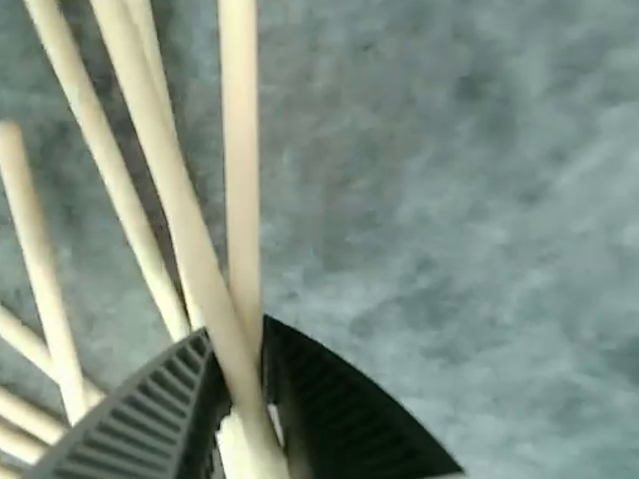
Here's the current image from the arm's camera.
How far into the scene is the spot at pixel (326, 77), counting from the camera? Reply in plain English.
Estimated at 120 millimeters.
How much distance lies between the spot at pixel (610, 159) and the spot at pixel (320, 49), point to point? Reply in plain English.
Close to 71 millimeters.
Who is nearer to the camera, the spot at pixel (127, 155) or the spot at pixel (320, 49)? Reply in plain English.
The spot at pixel (320, 49) is closer to the camera.
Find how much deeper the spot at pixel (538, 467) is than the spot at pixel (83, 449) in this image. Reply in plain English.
The spot at pixel (538, 467) is farther by 94 millimeters.
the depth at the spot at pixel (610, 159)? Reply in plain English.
Looks like 134 millimeters.
